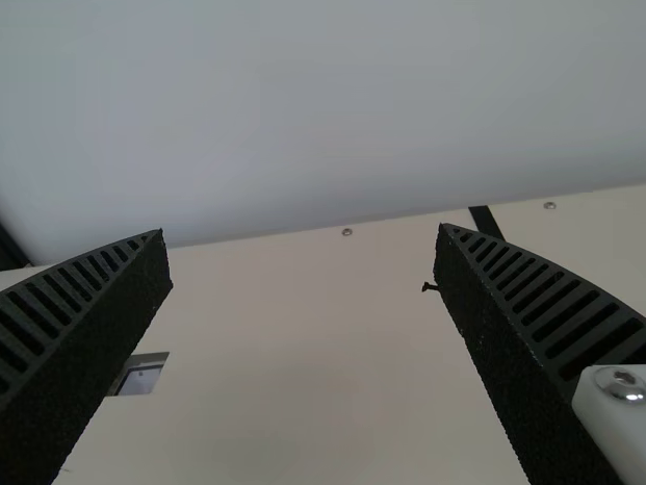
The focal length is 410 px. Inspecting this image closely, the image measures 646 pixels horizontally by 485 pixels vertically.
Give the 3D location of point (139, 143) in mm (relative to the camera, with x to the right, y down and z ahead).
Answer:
(-259, -141, 579)

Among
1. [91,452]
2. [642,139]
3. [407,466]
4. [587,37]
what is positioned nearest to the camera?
[407,466]

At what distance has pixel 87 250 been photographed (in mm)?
701

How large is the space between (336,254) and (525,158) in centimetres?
29.3

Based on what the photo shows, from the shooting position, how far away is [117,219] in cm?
65.7

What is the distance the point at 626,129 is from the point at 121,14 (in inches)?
25.60

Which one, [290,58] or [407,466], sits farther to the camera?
[290,58]

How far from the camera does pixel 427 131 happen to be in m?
0.54

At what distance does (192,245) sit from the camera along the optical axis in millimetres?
664

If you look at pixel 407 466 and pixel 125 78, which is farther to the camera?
pixel 125 78

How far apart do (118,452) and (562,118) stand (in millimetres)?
620

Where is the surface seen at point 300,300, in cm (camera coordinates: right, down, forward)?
(-2.6, 6.5, 46.3)

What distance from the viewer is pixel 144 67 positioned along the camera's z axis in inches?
20.42

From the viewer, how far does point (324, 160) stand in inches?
22.59

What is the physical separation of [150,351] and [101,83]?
0.35 m

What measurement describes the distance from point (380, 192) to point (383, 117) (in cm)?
10.7

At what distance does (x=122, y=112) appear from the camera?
55.5 cm

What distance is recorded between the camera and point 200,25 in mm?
486

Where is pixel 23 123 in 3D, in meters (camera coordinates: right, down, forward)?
(-0.423, -0.168, 0.575)

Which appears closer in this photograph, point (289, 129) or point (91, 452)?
point (91, 452)

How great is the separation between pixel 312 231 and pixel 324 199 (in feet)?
0.20

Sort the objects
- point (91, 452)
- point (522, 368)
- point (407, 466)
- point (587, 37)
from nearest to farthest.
point (522, 368) → point (407, 466) → point (91, 452) → point (587, 37)

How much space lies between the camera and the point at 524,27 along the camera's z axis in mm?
468
